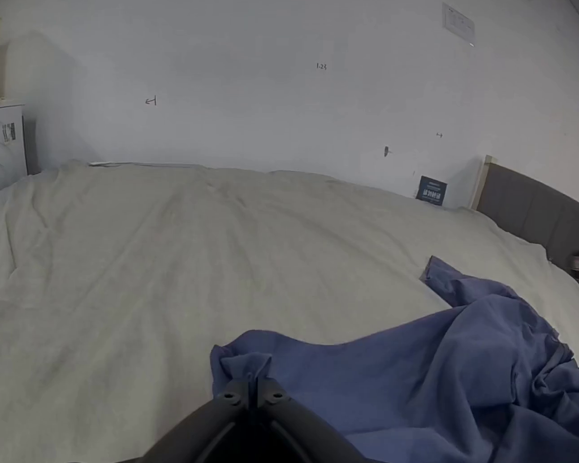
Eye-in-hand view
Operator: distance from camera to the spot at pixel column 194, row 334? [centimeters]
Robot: 18.8 cm
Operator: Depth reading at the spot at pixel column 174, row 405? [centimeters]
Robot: 12.8 cm
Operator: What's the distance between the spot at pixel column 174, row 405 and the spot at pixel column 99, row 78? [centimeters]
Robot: 120.1 cm
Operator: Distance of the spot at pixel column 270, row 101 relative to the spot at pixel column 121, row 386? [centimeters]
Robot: 100.2 cm
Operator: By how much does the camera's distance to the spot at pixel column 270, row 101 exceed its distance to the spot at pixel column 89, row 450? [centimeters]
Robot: 84.1 cm
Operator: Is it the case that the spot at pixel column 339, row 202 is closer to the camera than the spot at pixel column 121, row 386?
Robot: no
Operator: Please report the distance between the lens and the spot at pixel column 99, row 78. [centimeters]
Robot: 74.2 cm
